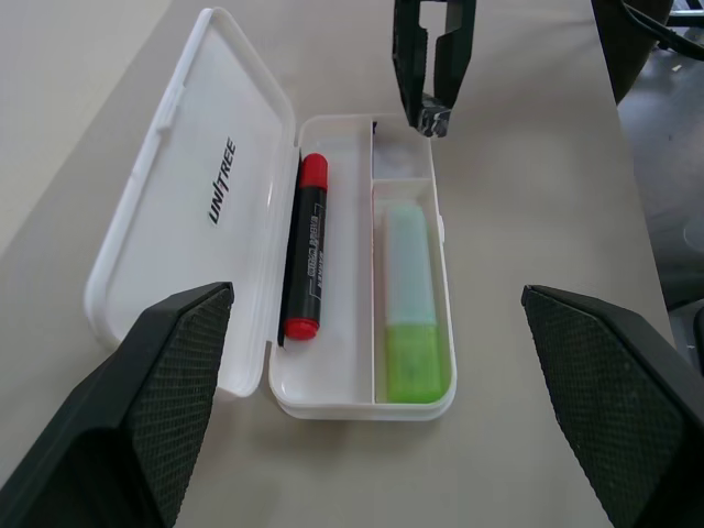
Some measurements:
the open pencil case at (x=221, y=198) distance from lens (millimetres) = 202
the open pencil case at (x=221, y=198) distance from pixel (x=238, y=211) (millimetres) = 13
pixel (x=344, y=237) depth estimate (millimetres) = 264
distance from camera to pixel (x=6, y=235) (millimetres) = 327
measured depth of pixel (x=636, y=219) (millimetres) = 263
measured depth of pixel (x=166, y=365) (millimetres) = 66
